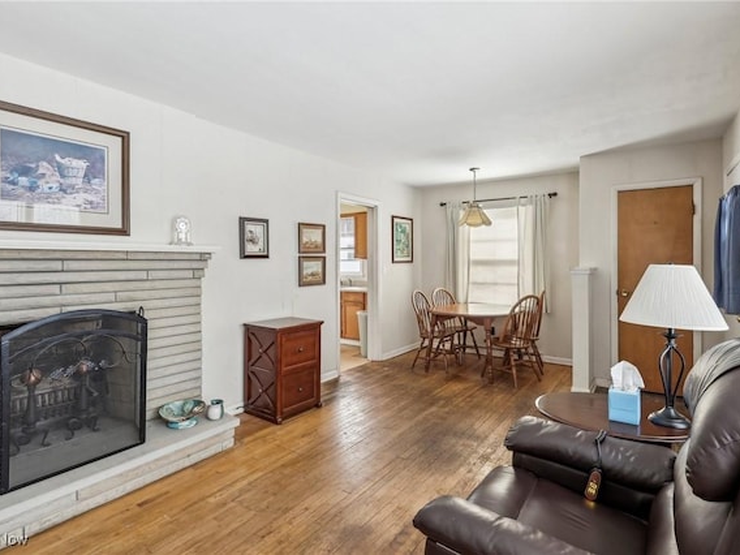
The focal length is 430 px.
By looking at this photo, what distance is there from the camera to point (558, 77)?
8.42 feet

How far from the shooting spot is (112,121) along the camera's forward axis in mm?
2784

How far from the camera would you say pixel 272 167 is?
3.97 metres

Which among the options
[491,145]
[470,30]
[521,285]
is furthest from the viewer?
[521,285]

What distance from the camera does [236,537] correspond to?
2.04m

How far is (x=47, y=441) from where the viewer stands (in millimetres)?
2359

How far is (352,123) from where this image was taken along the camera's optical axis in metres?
3.42

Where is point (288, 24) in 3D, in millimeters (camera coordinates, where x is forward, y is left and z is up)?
(2001, 379, 1182)

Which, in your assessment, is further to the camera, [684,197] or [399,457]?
[684,197]

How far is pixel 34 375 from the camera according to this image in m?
2.28

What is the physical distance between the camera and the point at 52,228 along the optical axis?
8.23 feet

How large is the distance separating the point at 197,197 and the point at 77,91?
0.97 m

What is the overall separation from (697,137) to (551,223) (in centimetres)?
179

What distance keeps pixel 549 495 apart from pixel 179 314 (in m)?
2.61

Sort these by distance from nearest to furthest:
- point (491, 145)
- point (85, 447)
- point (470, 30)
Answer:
point (470, 30)
point (85, 447)
point (491, 145)

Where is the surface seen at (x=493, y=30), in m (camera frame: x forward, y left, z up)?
(2.05, -0.59, 1.18)

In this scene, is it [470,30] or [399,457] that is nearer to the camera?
[470,30]

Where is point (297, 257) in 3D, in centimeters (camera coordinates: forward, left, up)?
(424, 71, 20)

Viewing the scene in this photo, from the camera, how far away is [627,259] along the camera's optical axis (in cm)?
428

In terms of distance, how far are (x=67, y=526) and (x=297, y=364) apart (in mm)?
1801

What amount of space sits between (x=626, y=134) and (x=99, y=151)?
409cm

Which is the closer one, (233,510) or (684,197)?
(233,510)

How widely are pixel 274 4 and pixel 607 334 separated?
4.21 m
